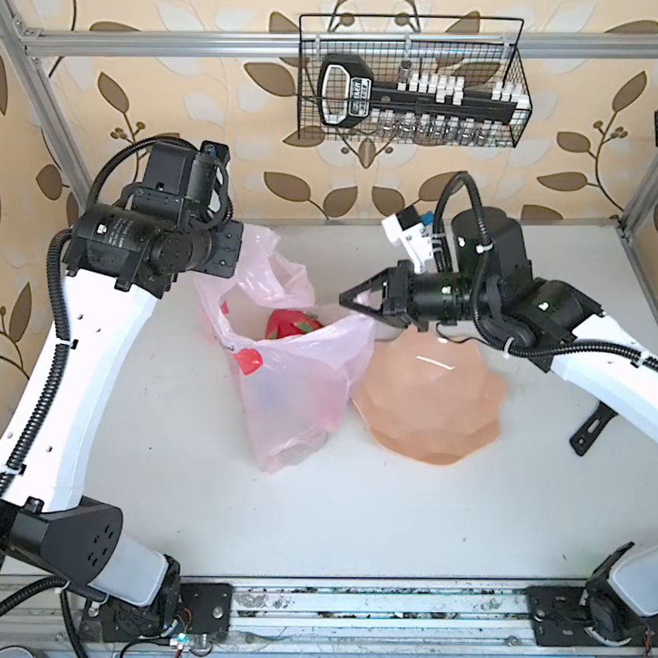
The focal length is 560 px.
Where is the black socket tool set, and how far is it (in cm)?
(348, 91), 85.0 cm
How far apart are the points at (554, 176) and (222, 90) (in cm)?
69.2
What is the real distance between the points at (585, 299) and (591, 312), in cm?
1.9
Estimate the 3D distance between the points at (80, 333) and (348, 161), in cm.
79.7
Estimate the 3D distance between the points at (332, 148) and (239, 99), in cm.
20.9
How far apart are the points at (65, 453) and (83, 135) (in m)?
0.85
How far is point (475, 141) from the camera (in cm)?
90.2
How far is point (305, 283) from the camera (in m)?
0.78
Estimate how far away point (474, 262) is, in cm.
57.0
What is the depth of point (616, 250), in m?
1.20
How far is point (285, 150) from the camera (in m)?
1.12
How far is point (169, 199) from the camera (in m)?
0.50
